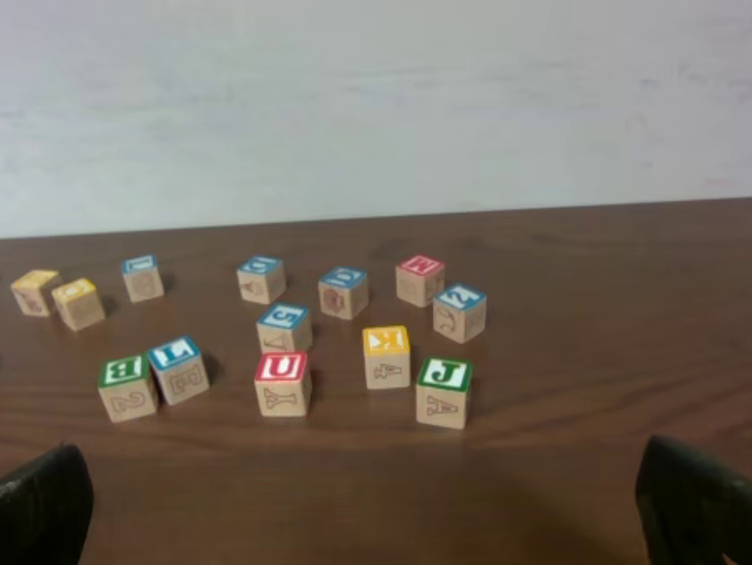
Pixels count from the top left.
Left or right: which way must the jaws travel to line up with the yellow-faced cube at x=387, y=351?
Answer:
Right.
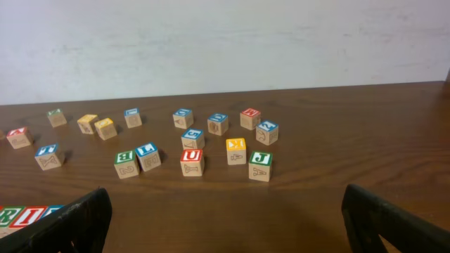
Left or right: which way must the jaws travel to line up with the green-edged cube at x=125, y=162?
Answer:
Left.
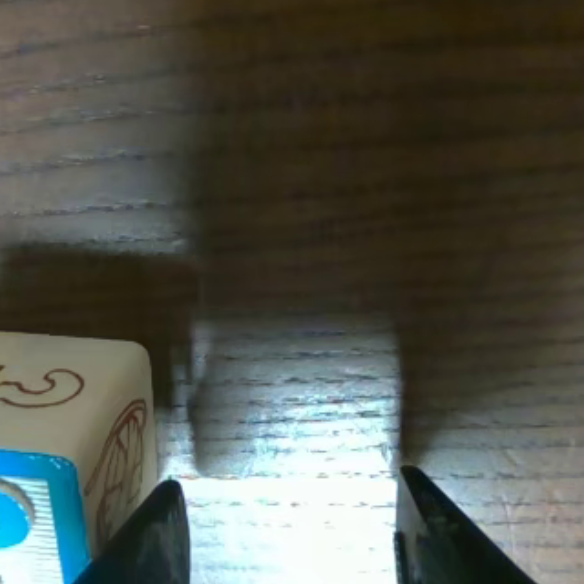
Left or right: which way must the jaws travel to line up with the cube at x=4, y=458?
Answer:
Left.
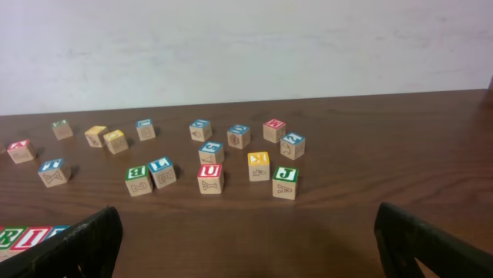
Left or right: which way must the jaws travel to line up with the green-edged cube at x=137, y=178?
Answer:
Left.
